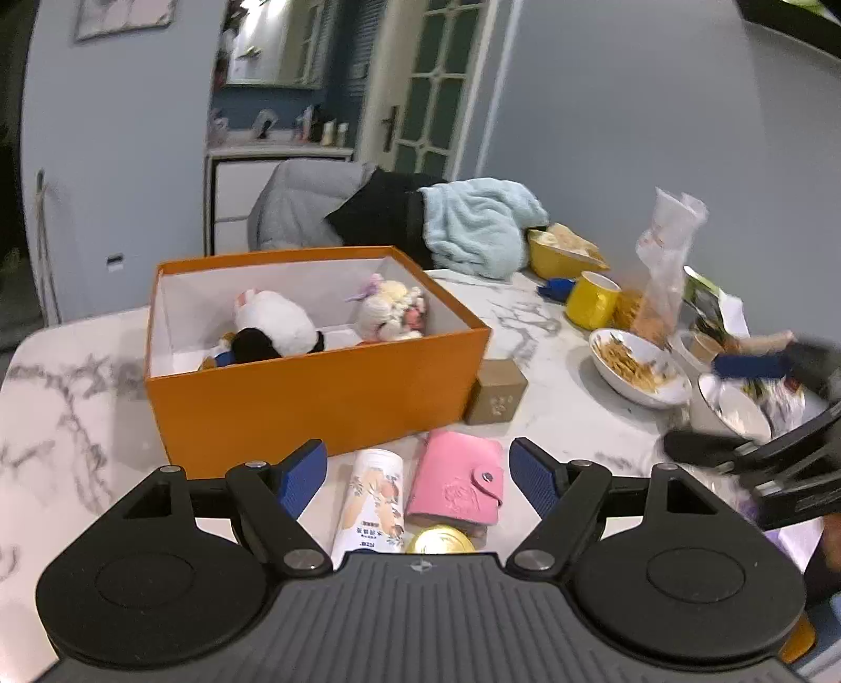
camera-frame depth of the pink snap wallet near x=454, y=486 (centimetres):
32.0
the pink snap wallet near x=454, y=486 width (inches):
3.1
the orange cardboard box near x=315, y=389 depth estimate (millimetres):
288
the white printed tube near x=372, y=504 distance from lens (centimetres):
28.8
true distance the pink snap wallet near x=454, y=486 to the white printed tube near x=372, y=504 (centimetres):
7.3
